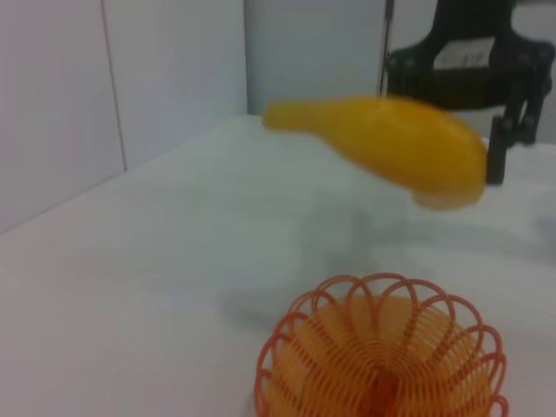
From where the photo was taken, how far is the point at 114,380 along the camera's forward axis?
344 mm

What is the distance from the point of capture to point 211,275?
461mm

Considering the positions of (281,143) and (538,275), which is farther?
(281,143)

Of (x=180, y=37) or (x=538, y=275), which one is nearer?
(x=538, y=275)

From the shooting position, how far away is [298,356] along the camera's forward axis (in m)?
0.314

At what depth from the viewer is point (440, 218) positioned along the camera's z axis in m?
0.564

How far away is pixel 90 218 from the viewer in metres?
0.570

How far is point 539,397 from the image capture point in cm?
32.7

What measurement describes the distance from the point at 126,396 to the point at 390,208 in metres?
0.361

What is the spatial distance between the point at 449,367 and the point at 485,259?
0.194 metres

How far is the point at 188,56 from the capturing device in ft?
2.615

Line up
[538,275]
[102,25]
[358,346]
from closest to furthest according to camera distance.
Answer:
1. [358,346]
2. [538,275]
3. [102,25]

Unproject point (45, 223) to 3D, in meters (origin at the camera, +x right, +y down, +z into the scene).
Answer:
(-0.237, 0.013, 0.560)

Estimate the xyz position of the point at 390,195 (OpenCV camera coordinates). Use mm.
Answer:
(139, -19, 624)

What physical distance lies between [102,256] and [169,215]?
102mm

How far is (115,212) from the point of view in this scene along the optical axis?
58.4 cm

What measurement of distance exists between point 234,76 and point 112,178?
0.354 meters

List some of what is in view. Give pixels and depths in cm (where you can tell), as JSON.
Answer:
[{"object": "basket", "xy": [381, 356], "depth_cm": 33.5}, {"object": "banana", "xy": [390, 143]}]
